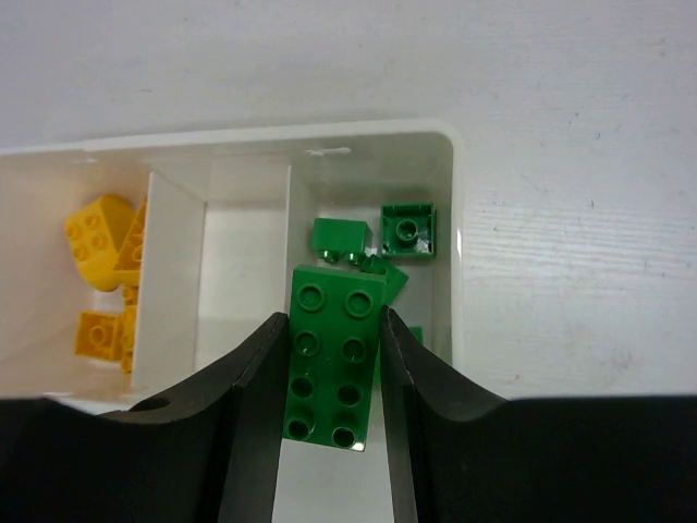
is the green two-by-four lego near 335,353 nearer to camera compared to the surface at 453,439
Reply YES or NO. NO.
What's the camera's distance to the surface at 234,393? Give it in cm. 8.0 centimeters.
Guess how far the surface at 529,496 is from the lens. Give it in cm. 3.4 centimeters.
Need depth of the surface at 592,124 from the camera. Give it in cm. 27.0 centimeters.
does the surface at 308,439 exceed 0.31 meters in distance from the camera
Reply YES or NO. NO.
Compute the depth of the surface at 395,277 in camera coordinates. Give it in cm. 24.5 centimeters.
